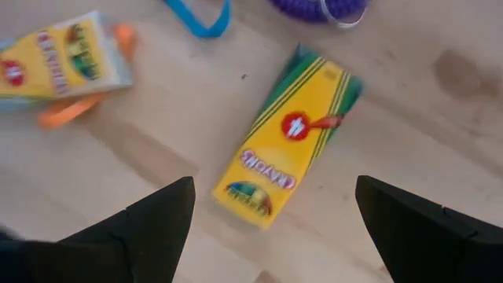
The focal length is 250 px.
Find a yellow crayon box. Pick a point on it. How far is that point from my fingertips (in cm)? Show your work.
Where the fingertips would meet: at (281, 184), depth ≈ 10.9 cm
Yellow crayon box: at (317, 90), depth ≈ 12.6 cm
Forward = object depth - fingertip depth = 12.6 - 10.9 = 1.7 cm
Right of the fingertips ≈ 1.9 cm
Down from the fingertips ≈ -4.3 cm
Distance = √(forward² + right² + down²) = √(1.7² + 1.9² + (-4.3)²) = 5.0 cm
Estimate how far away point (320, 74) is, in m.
0.125
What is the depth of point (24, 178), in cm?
17.7
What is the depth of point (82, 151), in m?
0.165
